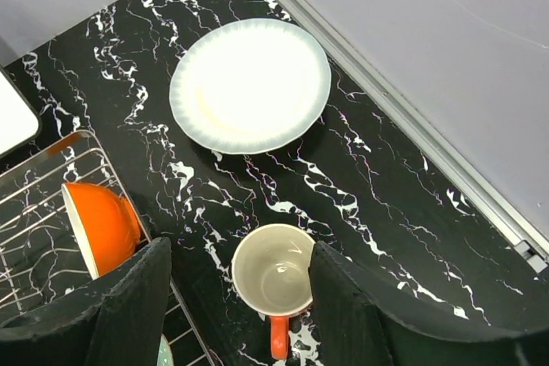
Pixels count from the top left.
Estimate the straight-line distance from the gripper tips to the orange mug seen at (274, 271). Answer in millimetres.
~237 millimeters
